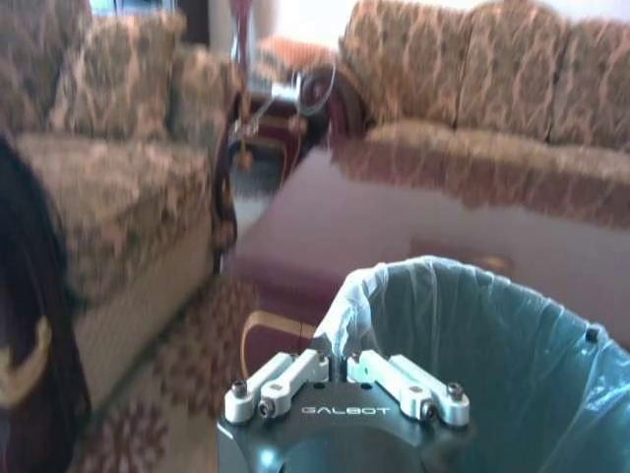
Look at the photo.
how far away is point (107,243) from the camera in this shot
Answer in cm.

73.1 centimeters

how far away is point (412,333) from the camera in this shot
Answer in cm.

26.0 centimeters

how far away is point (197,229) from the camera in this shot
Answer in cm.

112.5 centimeters

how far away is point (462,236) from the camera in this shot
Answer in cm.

64.4 centimeters

